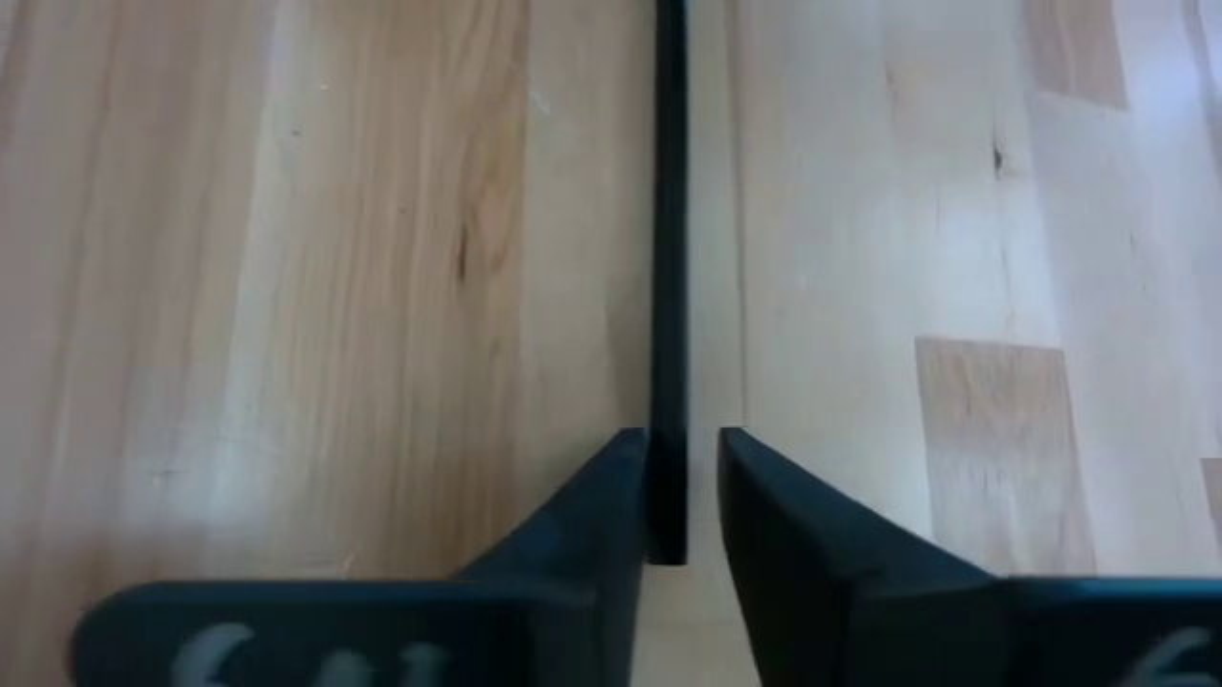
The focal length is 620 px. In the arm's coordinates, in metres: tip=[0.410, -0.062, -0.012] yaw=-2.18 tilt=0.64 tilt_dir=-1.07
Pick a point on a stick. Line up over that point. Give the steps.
Stick: at (669, 229)
Going straight down, the gripper lands at: (674, 457)
Offset right in the image ≈ -0.004 m
Offset up in the image ≈ 0.037 m
Image right, in the arm's axes = (cos(yaw), sin(yaw)) = (cos(-2.18), sin(-2.18)) = (-0.572, -0.820)
Image up, in the arm's axes = (-sin(yaw), cos(yaw)) = (0.820, -0.572)
Move = offset right · image right + offset up · image up = -0.004 · (-0.572, -0.820) + 0.037 · (0.820, -0.572) = (0.033, -0.018) m
Goal = tip + move = (0.410, -0.062) + (0.033, -0.018) = (0.443, -0.080) m
Length of the move = √(0.033² + (-0.018)²) = 0.038 m
Lined up before the move (within 0.02 m)? 0.038 ≥ 0.02, so no
